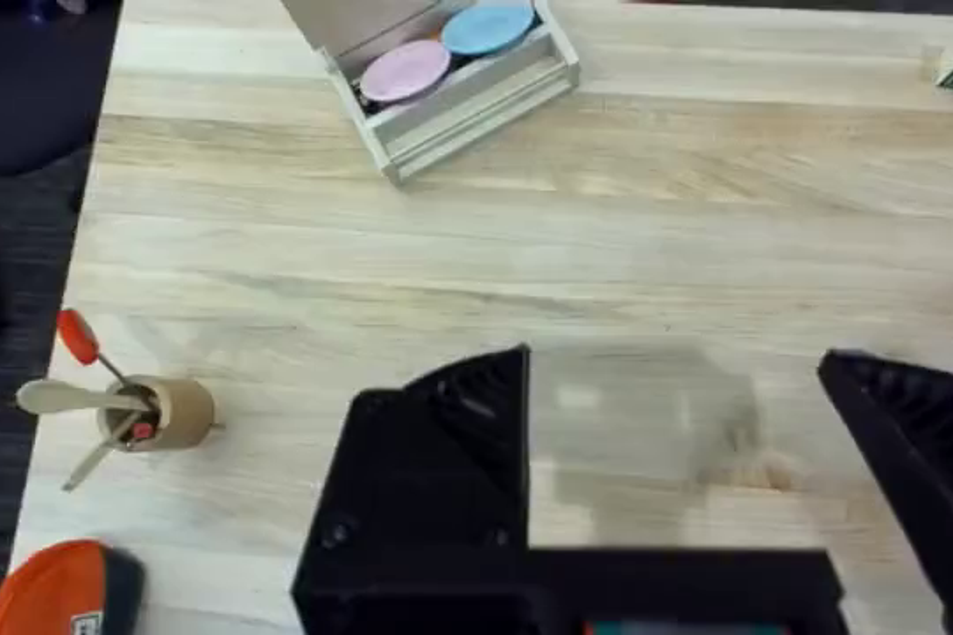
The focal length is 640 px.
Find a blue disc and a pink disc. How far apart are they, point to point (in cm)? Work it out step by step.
Blue disc: pixel (487, 27), depth ≈ 54.5 cm
Pink disc: pixel (405, 71), depth ≈ 53.3 cm
Gap across the image ≈ 8.0 cm
Depth gap = 54.5 - 53.3 = 1.2 cm
Total distance = √(gap across the image² + depth gap²) = √(8.0² + 1.2²) = 8.1 cm
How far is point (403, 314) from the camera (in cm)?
54.3
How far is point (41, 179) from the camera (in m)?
1.572
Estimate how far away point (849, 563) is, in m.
0.487
